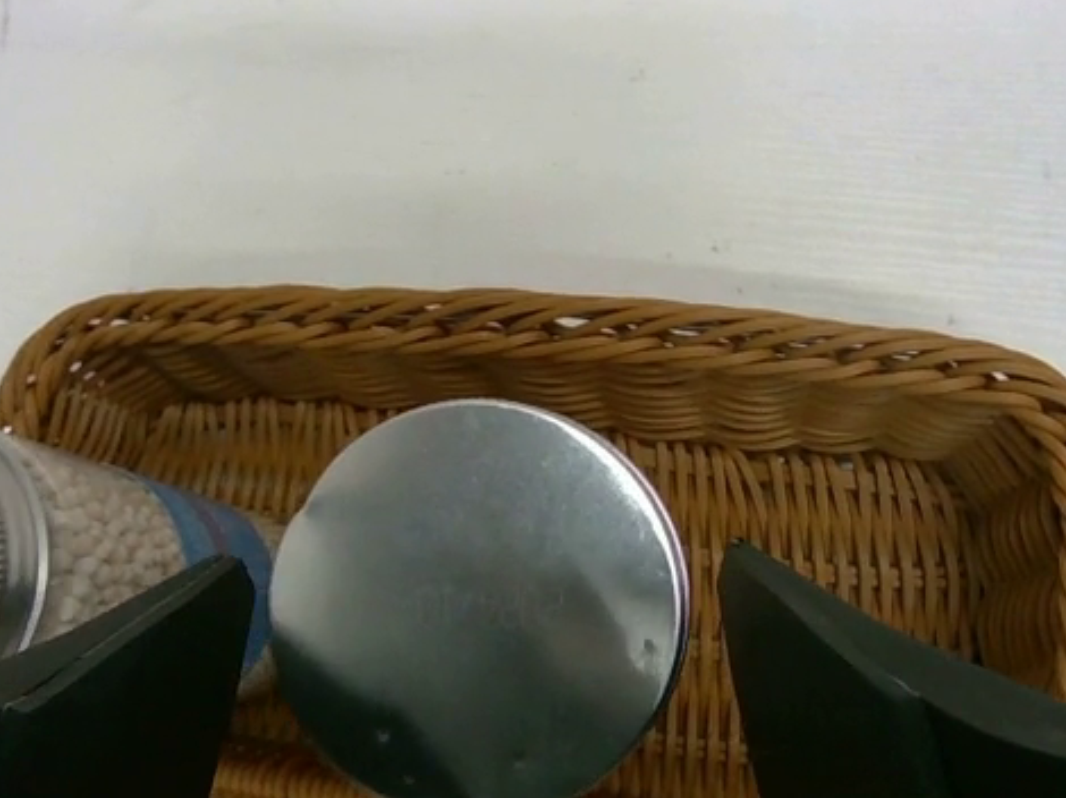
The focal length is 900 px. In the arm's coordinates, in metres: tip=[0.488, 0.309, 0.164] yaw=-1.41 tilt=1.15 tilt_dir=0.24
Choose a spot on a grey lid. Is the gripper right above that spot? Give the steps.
Grey lid: at (479, 597)
Spot straight below the gripper: (482, 572)
Offset right in the image ≈ 0.005 m
Offset up in the image ≈ -0.007 m
Image right, in the arm's axes = (cos(yaw), sin(yaw)) = (cos(-1.41), sin(-1.41)) = (0.160, -0.987)
Image up, in the arm's axes = (-sin(yaw), cos(yaw)) = (0.987, 0.160)
Move = offset right × image right + offset up × image up = 0.005 × (0.160, -0.987) + (-0.007) × (0.987, 0.160) = (-0.006, -0.006) m
Target = tip + move = (0.488, 0.309) + (-0.006, -0.006) = (0.482, 0.303) m
Distance to move = √((-0.006)² + (-0.006)²) = 0.008 m
Lined up (within 0.02 m)? 0.008 < 0.02, so yes
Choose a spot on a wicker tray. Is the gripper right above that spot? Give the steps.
Wicker tray: at (928, 472)
Spot straight below the gripper: (482, 572)
Offset right in the image ≈ 0.105 m
Offset up in the image ≈ 0.041 m
Image right, in the arm's axes = (cos(yaw), sin(yaw)) = (cos(-1.41), sin(-1.41)) = (0.160, -0.987)
Image up, in the arm's axes = (-sin(yaw), cos(yaw)) = (0.987, 0.160)
Move = offset right × image right + offset up × image up = 0.105 × (0.160, -0.987) + 0.041 × (0.987, 0.160) = (0.057, -0.097) m
Target = tip + move = (0.488, 0.309) + (0.057, -0.097) = (0.545, 0.212) m
Distance to move = √(0.057² + (-0.097)²) = 0.113 m
Lined up (within 0.02 m)? 0.113 ≥ 0.02, so no
